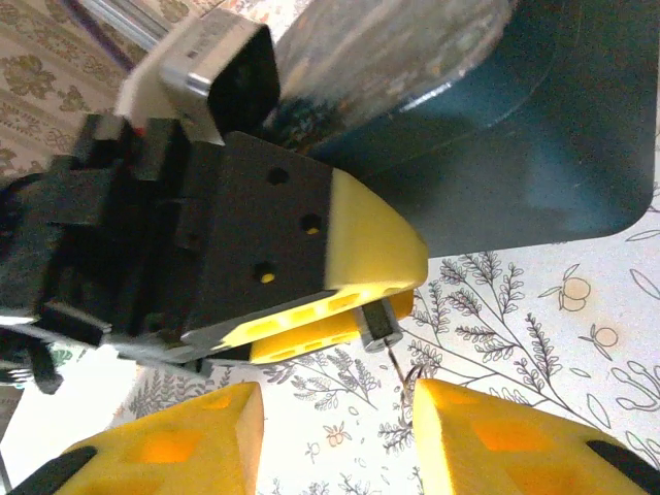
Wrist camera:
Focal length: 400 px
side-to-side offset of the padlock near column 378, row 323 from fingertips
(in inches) Probably 0.5 inches to the right.
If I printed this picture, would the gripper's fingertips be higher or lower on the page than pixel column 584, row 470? The gripper's fingertips are higher in the picture.
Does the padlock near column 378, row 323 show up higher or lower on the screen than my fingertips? The padlock near column 378, row 323 is higher in the shot.
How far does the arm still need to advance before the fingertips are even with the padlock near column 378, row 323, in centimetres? That'd be 2.9 centimetres.
